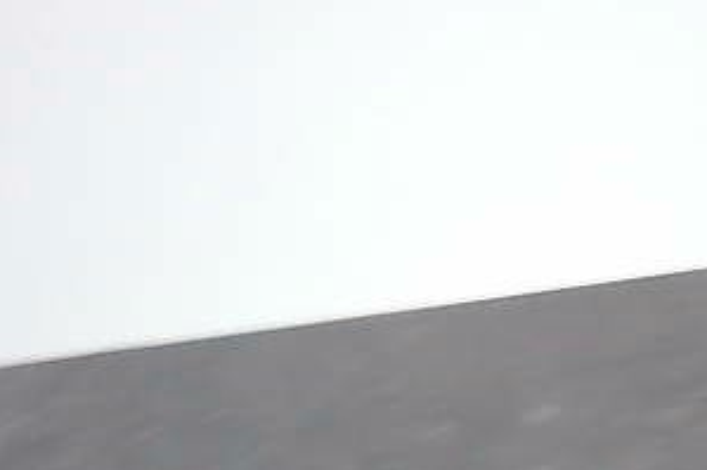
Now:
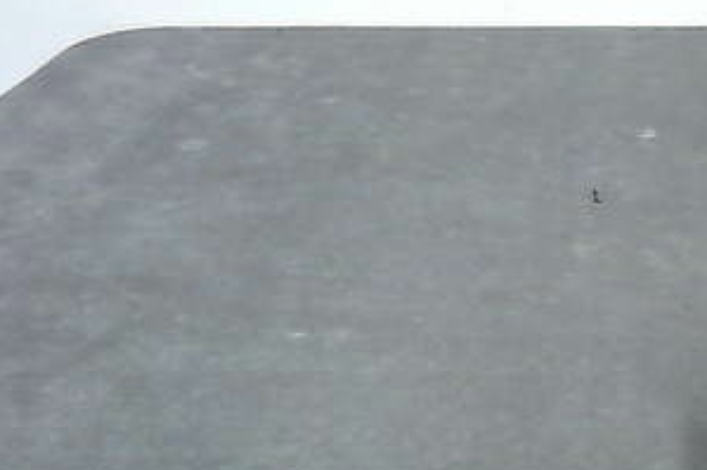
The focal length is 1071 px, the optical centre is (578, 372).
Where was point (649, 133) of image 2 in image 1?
[439, 431]
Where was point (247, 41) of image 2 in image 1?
[50, 376]
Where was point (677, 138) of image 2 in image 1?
[463, 432]
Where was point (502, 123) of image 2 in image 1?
[306, 440]
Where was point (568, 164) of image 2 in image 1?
out of view
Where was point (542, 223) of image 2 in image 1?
out of view
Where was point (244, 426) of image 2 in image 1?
out of view
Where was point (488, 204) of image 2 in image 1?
out of view
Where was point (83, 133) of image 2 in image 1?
out of view
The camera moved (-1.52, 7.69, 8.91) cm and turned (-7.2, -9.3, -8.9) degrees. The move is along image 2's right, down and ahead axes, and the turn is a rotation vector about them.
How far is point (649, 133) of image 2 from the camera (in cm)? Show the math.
Same point in image 1: (439, 431)
Lens distortion: small
Corrected for the turn = (439, 431) rotated by (7.2, 9.3, 8.9) degrees = (616, 288)
Shift in y = 288 - 133 = 155 px
Pixels from centre = 288 - 372 = -84 px
Depth = (focal length × move down - pixels from centre × move ahead) / shift = (1071 × 7.69 - (-84) × 8.91) / 155 = (8235.99 - (-748.44)) / 155 = 8984.43 / 155 = 58.0 cm
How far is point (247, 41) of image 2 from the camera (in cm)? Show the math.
Same point in image 1: (50, 376)
Lens distortion: small
Corrected for the turn = (50, 376) rotated by (7.2, 9.3, 8.9) degrees = (262, 180)
Shift in y = 180 - 41 = 139 px
Pixels from centre = 180 - 372 = -192 px
Depth = (focal length × move down - pixels from centre × move ahead) / shift = (1071 × 7.69 - (-192) × 8.91) / 139 = (8235.99 - (-1710.72)) / 139 = 9946.71 / 139 = 71.6 cm
